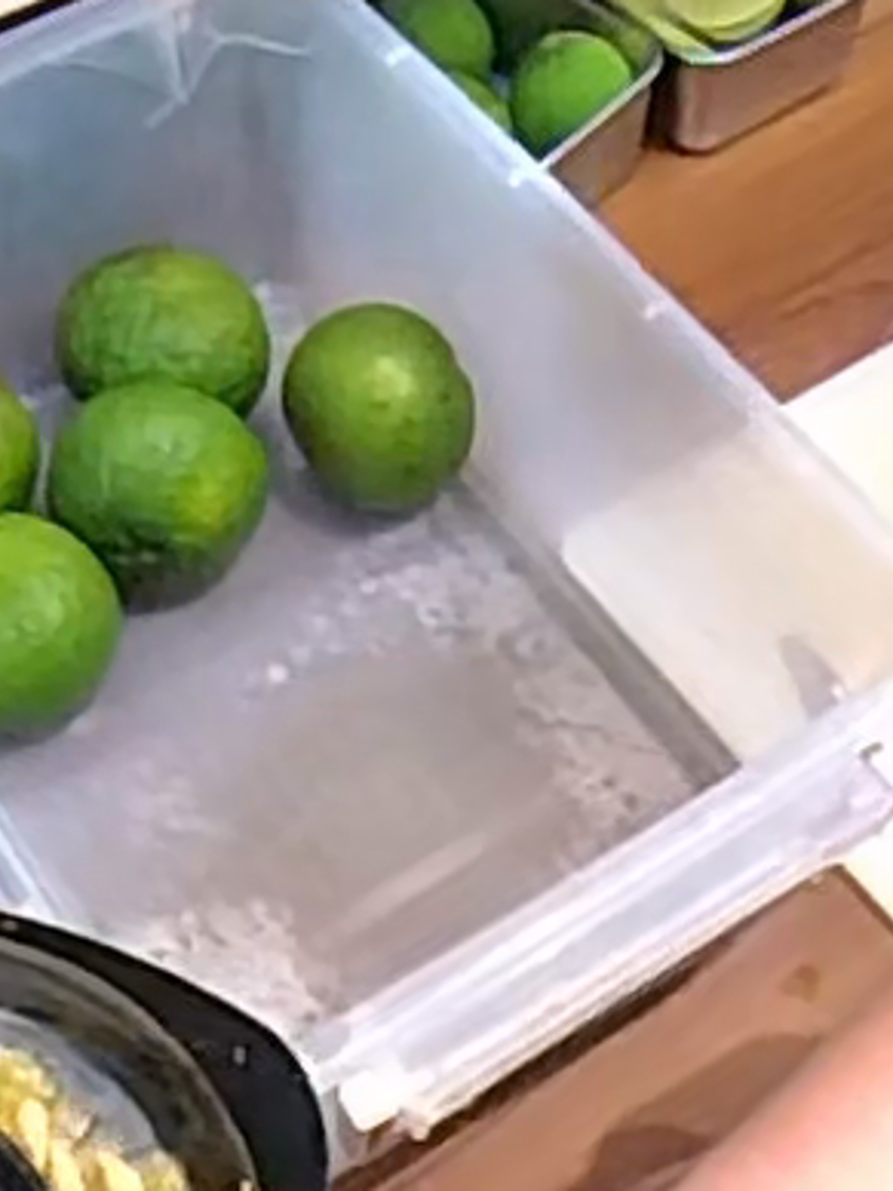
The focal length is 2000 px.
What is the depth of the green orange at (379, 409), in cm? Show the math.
Endpoints: (378, 302), (378, 515)
Physical size ~ 7.5 cm
Size in the image = 515 - 302 = 213 px
Depth = focal length * physical size / size in the image = 2000 * 7.5 / 213 = 70.4 cm
